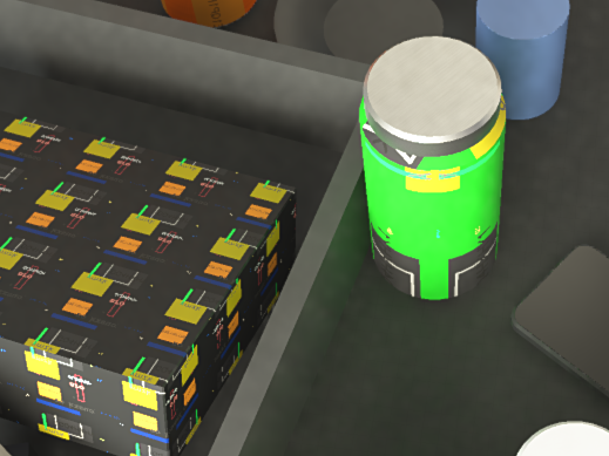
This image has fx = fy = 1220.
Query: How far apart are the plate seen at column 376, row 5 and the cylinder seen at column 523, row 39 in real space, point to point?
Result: Approximately 147 mm
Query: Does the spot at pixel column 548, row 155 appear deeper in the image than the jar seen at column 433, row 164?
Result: Yes
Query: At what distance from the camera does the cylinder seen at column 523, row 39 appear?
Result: Approximately 684 mm
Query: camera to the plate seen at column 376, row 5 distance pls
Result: Approximately 804 mm
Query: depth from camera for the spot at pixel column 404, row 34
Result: Approximately 787 mm
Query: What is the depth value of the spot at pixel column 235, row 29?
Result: Approximately 809 mm
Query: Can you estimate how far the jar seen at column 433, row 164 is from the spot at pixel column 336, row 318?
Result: Approximately 135 mm
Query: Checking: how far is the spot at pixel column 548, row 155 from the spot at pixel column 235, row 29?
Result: Approximately 226 mm
